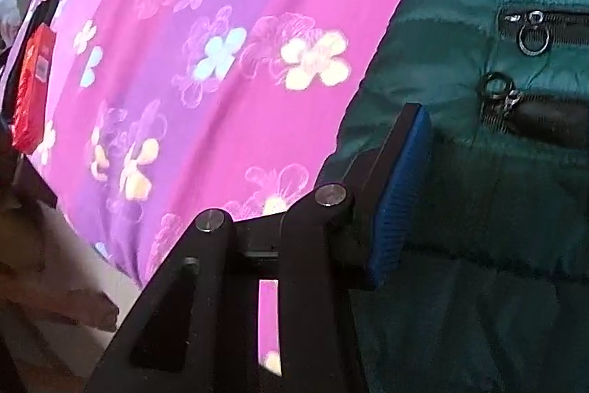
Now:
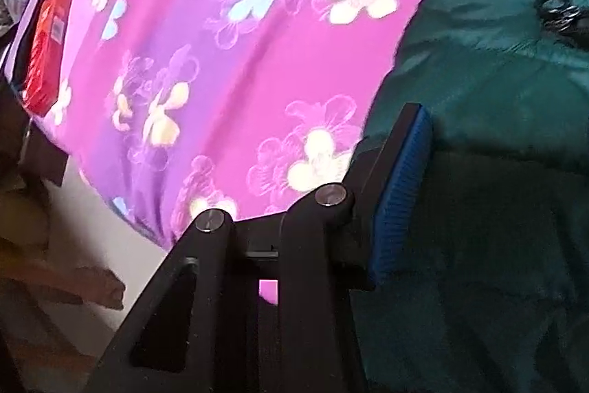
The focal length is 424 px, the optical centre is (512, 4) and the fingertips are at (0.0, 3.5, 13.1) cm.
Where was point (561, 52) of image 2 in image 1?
[501, 140]
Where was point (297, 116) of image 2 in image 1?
[255, 182]
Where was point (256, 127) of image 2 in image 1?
[218, 190]
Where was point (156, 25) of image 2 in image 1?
[129, 76]
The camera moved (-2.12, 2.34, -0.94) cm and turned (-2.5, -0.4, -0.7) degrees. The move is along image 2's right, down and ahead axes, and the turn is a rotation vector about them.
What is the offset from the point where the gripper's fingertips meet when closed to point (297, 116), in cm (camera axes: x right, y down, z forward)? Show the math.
In image 1: (255, 182)
Lens distortion: too large to triangulate
Estimated depth ~ 17.5 cm
Right of the camera ~ -10.1 cm
Down from the camera ~ 5.2 cm
Offset = (right, down, depth) - fingertips = (-10.1, 5.2, 17.5) - (0.0, 3.5, 13.1) = (-10.1, 1.7, 4.4) cm
Between the fingers? no
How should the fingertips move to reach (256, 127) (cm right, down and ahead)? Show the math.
In image 1: (218, 190)
Lens distortion: too large to triangulate
Estimated depth ~ 17.2 cm
Right of the camera ~ -12.4 cm
Down from the camera ~ 5.9 cm
Offset = (right, down, depth) - fingertips = (-12.4, 5.9, 17.2) - (0.0, 3.5, 13.1) = (-12.4, 2.4, 4.1) cm
Between the fingers? no
